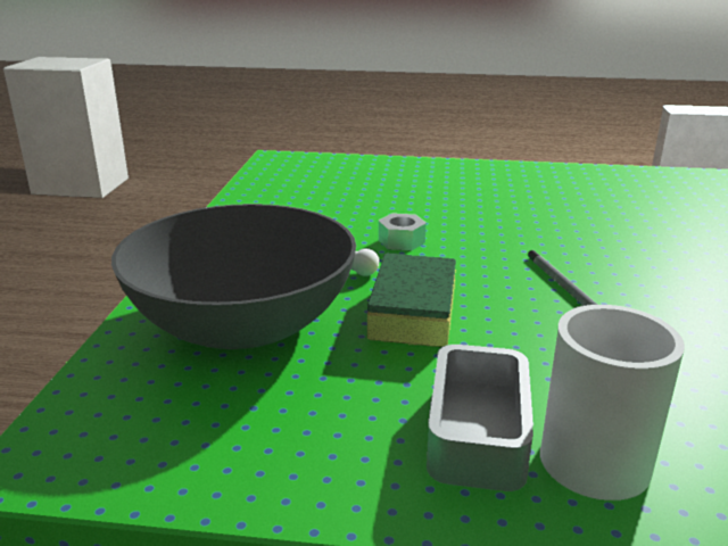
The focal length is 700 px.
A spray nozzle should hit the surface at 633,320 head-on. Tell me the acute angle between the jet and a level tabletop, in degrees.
1
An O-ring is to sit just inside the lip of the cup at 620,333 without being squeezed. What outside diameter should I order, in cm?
5.2
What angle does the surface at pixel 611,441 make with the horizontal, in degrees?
90
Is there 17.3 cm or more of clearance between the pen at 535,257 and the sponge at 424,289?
nope
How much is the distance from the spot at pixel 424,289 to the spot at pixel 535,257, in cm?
15.0
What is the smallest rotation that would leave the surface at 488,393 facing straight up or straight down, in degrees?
0
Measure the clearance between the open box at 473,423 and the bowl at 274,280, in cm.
8.2
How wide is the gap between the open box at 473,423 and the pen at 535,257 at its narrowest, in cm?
11.2
